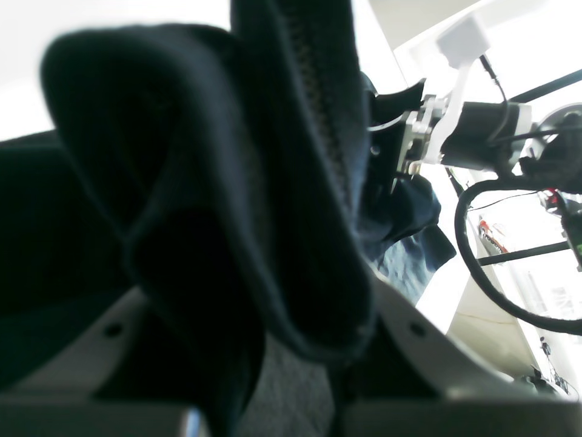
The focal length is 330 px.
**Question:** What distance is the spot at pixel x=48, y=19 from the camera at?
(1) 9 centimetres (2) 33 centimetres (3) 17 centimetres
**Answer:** (3) 17 centimetres

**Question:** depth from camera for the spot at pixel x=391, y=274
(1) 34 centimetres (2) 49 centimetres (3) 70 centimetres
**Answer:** (1) 34 centimetres

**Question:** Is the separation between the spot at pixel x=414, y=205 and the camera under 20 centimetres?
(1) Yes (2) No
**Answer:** (2) No

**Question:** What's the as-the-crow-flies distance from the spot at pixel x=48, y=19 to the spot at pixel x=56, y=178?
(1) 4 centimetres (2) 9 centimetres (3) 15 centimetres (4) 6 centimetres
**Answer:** (2) 9 centimetres

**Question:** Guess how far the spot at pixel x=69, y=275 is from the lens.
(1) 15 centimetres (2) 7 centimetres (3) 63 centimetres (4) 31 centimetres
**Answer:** (1) 15 centimetres

